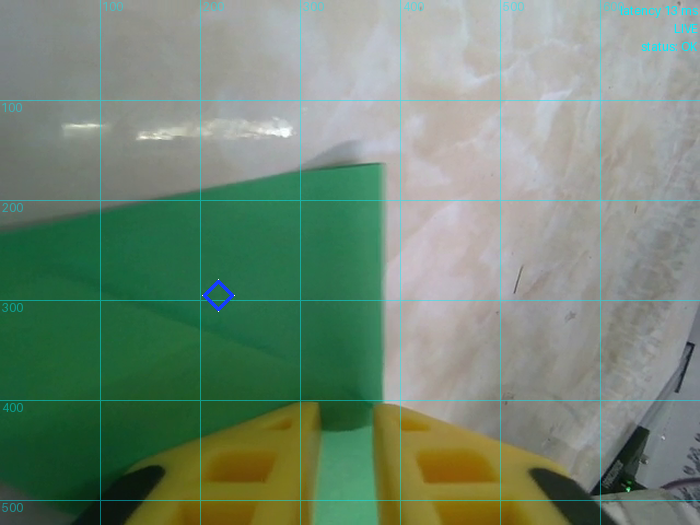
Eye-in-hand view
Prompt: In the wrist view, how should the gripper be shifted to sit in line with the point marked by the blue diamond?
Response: left 2.0 cm and up 3.8 cm

